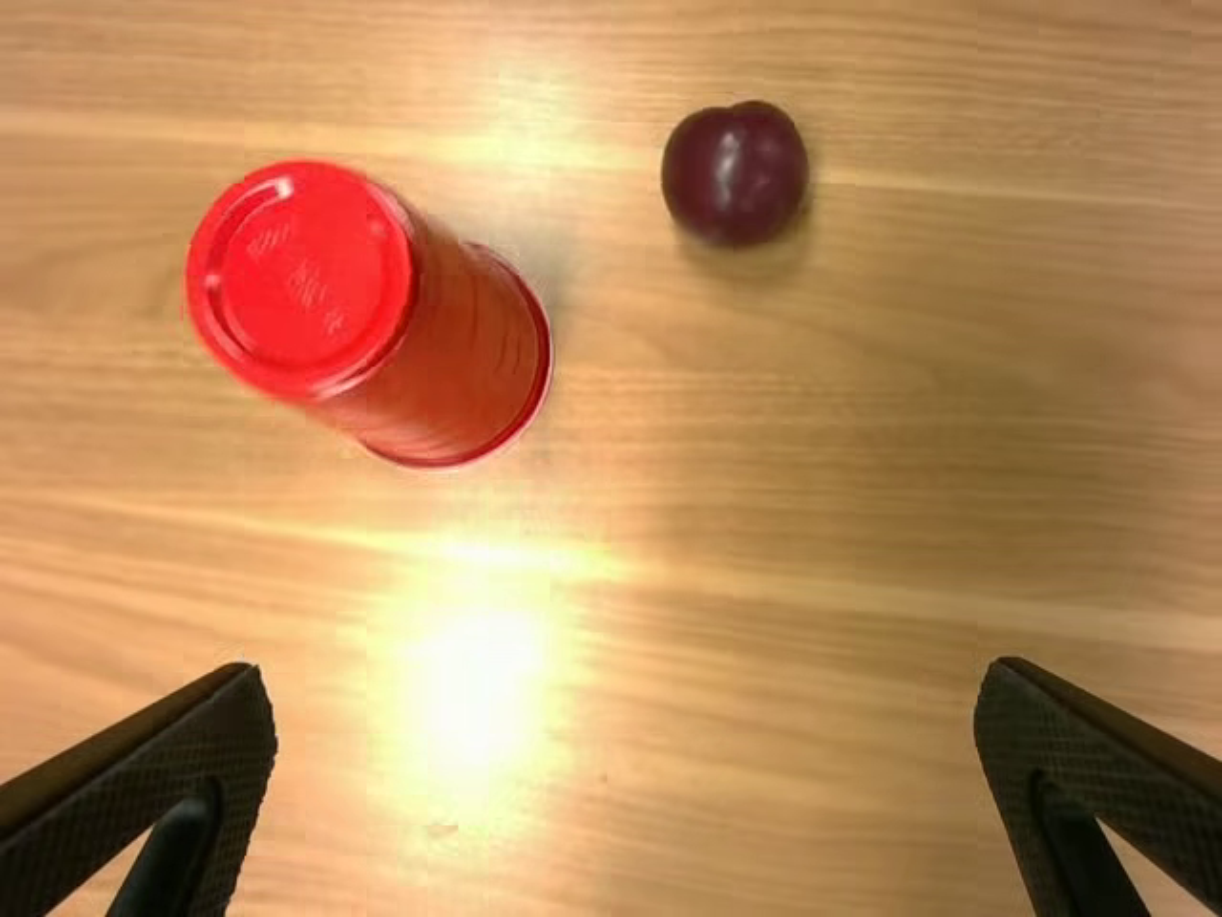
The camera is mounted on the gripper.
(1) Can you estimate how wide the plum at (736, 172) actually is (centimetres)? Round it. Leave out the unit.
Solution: 5
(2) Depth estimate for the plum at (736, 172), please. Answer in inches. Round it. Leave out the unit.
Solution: 10
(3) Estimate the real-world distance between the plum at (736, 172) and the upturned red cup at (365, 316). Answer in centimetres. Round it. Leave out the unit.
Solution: 14
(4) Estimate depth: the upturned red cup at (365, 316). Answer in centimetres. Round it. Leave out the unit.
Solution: 19
